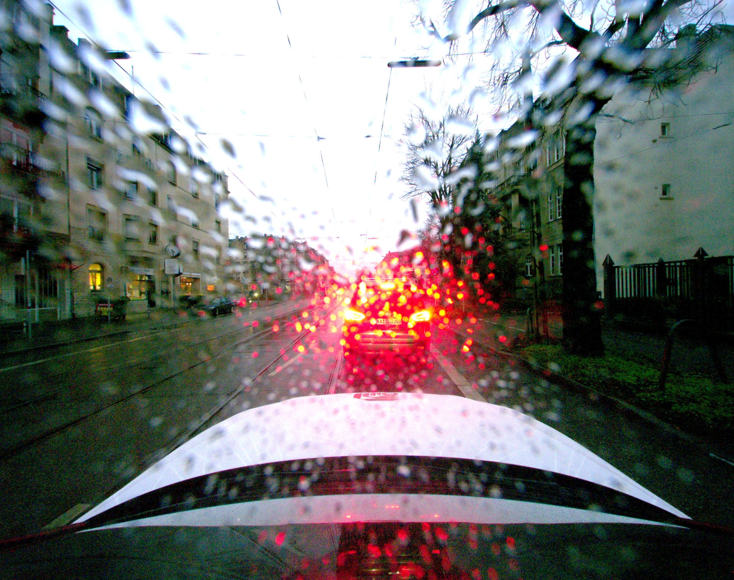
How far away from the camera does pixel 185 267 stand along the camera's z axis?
2838cm

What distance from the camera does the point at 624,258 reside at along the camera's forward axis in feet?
56.5

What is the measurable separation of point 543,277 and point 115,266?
87.1 ft

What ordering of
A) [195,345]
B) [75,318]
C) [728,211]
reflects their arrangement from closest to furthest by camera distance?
[195,345], [728,211], [75,318]

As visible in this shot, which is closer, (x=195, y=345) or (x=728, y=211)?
(x=195, y=345)

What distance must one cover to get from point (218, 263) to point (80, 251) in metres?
17.5

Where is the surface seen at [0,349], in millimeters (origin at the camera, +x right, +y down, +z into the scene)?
(-11335, 1855, 8382)

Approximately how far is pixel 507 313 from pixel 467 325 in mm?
4401

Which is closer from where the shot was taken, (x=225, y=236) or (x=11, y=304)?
(x=11, y=304)

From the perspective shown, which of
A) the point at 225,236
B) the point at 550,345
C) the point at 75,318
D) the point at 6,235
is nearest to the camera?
the point at 550,345

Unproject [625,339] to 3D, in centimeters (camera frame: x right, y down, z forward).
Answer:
(649, 130, 703)

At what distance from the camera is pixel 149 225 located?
22119 millimetres

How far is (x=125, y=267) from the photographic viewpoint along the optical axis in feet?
66.4

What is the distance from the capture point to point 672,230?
17417mm

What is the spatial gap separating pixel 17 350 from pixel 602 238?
89.3 feet

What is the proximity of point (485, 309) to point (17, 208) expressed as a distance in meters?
26.9

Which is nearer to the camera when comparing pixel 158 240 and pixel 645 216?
pixel 645 216

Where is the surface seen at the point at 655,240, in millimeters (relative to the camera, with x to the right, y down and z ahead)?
(17904, -3010, 17331)

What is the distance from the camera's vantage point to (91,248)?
1822cm

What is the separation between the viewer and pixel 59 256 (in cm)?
1542

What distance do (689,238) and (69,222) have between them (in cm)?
3806

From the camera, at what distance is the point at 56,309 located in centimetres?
1630

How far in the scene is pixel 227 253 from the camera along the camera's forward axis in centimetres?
3768
